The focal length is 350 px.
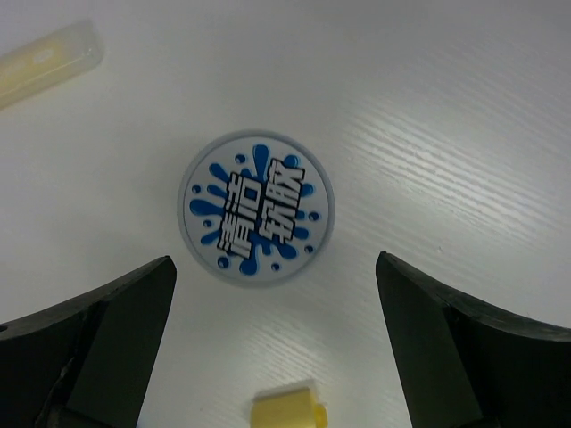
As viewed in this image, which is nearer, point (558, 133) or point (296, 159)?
point (296, 159)

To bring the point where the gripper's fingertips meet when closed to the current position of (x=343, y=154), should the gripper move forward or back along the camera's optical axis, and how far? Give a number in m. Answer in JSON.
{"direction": "forward", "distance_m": 0.055}

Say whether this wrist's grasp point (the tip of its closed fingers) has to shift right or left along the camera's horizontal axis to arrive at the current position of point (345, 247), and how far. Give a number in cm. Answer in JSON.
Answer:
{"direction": "right", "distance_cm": 4.0}

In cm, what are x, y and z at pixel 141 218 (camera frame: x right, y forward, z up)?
(-8.9, 21.4, -0.1)

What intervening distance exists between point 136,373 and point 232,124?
5.54 inches

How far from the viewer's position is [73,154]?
0.696ft

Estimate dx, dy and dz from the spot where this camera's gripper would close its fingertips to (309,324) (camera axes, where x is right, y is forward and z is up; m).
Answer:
(0.019, 0.066, -0.046)

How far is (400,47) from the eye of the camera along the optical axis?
7.73 inches

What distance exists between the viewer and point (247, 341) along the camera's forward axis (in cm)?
21.8

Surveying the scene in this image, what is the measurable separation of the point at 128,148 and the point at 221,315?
0.116m

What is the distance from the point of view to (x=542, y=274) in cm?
20.5

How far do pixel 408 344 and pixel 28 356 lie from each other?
0.327 feet

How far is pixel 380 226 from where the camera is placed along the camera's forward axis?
0.678ft

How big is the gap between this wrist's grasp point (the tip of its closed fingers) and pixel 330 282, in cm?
7.3

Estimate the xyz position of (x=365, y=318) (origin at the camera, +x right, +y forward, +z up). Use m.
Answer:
(0.047, 0.213, -0.062)

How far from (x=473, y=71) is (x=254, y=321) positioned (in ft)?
0.632

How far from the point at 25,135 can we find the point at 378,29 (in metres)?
0.219

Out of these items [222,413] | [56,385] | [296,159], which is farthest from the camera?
[222,413]

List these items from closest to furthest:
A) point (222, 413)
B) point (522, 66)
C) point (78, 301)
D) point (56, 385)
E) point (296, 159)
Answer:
point (56, 385)
point (78, 301)
point (296, 159)
point (522, 66)
point (222, 413)

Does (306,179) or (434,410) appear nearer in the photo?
(434,410)

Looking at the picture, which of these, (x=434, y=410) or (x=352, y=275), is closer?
(x=434, y=410)

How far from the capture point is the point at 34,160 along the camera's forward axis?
0.701ft

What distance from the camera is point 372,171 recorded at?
20.4 centimetres

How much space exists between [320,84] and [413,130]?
5.9 centimetres

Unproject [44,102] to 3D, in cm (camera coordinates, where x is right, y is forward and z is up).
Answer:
(-14.7, 21.0, 6.9)

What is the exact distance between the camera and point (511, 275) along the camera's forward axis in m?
0.205

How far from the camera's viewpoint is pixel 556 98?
0.195 meters
